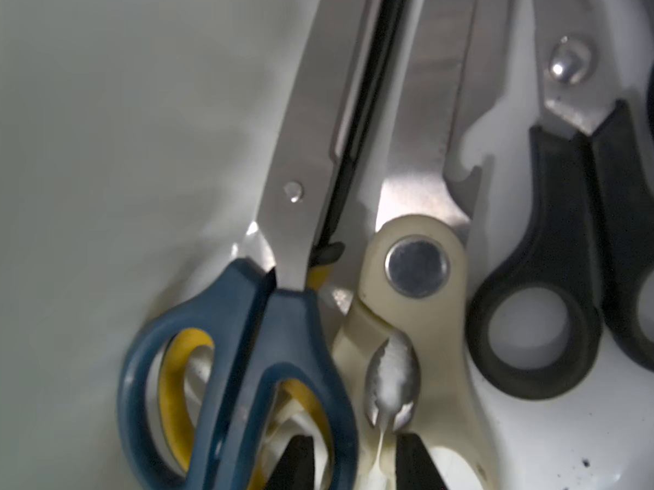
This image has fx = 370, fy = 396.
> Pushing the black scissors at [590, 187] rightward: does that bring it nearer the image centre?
no
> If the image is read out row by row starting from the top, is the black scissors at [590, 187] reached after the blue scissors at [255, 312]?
no
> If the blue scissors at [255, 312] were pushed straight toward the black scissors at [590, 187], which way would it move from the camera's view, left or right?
right
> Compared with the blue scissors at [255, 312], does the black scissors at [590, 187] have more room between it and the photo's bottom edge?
yes
